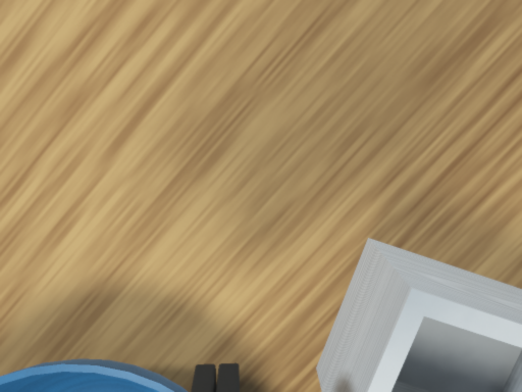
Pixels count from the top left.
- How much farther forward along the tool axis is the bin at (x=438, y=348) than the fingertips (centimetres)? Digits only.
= 6.3
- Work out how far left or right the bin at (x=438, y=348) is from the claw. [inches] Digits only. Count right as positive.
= +3.8
